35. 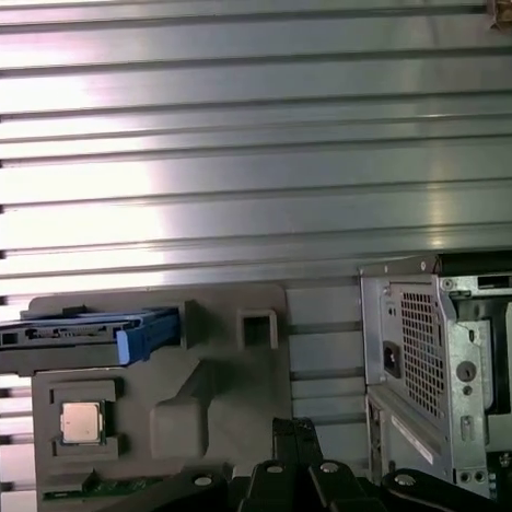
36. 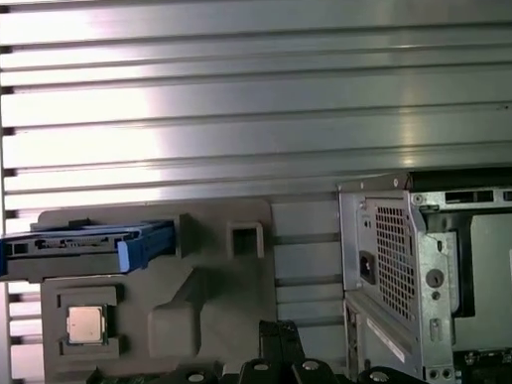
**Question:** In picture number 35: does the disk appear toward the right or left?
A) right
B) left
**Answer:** B

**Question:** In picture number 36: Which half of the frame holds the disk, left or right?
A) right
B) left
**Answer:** B

